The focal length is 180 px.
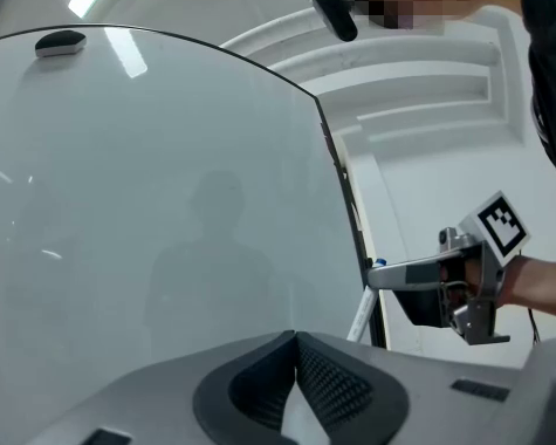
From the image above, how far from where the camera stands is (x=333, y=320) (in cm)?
24.1

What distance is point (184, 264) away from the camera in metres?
0.175

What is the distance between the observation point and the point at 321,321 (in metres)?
0.229

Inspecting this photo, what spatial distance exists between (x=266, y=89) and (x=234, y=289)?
475mm

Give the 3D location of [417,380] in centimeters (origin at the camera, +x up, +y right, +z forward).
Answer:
(-5.3, 4.7, 3.5)

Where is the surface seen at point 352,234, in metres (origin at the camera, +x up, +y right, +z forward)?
(-0.024, 0.158, 0.351)

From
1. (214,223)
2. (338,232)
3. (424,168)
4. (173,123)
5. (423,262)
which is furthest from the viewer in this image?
(424,168)

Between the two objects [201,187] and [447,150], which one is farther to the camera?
[447,150]

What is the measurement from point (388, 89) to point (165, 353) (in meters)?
1.284

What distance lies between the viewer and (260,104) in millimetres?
367

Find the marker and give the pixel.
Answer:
(361, 317)

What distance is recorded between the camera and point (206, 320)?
16.2 cm

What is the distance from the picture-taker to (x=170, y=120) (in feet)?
0.768

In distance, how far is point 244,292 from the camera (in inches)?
7.68

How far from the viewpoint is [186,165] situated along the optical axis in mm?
222

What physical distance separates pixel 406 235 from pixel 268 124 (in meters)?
0.604

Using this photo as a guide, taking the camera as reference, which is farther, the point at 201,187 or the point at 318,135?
the point at 318,135

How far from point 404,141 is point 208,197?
919mm
